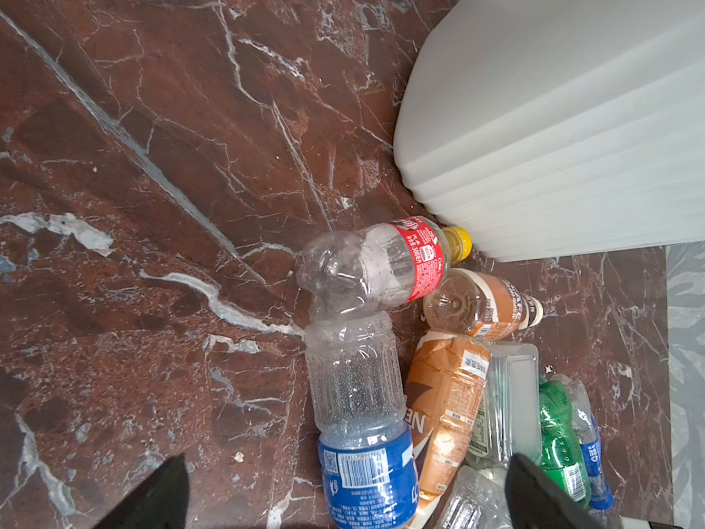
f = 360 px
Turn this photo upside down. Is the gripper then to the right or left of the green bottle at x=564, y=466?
right
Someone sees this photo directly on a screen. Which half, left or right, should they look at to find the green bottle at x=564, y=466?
right
